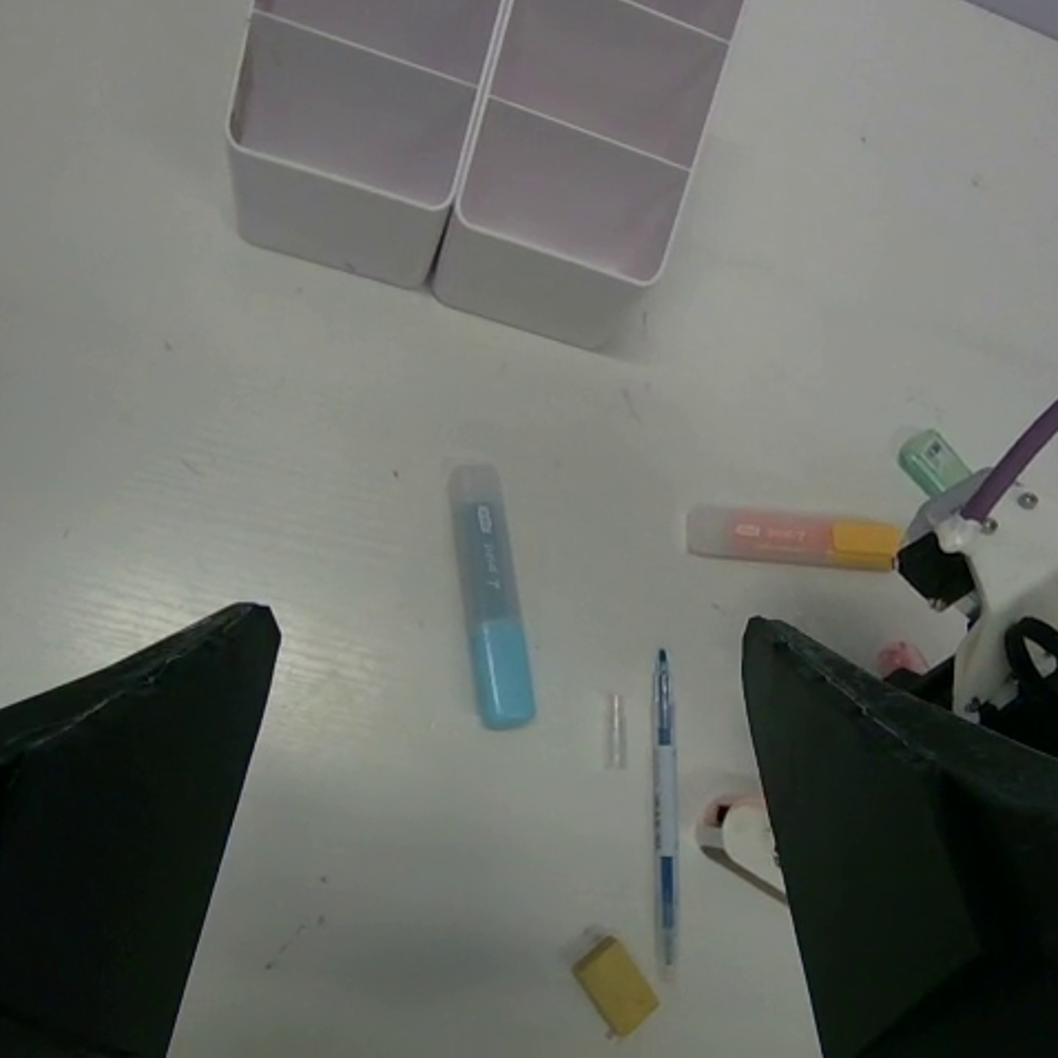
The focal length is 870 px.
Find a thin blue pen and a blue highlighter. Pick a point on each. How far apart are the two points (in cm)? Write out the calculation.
Thin blue pen: pixel (667, 831), depth ≈ 38.9 cm
Blue highlighter: pixel (476, 494), depth ≈ 39.5 cm
Gap in the image plane ≈ 17.4 cm
Depth gap = 39.5 − 38.9 = 0.6 cm
Distance = √(gap in the image plane² + depth gap²) = √(17.4² + 0.6²) = 17.4 cm
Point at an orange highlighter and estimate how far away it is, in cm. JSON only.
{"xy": [766, 536], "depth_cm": 42.8}
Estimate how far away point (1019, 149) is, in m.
0.56
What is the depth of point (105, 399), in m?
0.37
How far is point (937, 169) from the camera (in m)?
0.54
